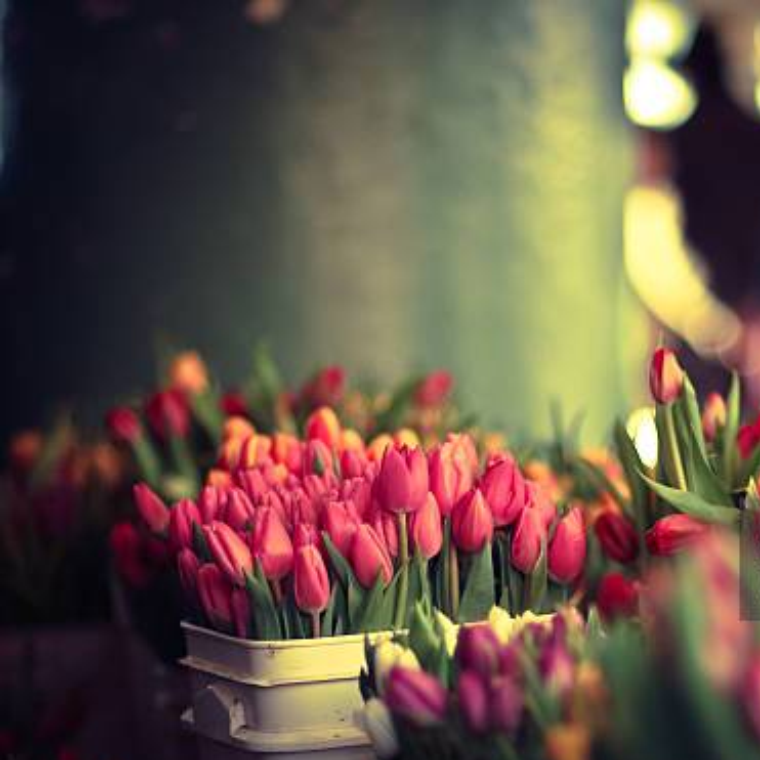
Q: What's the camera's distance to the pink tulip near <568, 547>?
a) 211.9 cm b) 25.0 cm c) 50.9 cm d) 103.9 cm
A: a
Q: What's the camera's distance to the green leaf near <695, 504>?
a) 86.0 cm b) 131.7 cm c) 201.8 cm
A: c
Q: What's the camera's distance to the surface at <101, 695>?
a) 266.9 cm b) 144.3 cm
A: a
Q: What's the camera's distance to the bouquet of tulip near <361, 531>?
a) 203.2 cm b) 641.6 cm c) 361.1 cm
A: a
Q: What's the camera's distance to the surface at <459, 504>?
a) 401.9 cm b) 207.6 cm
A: b
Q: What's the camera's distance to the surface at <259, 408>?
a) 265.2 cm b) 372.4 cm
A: a
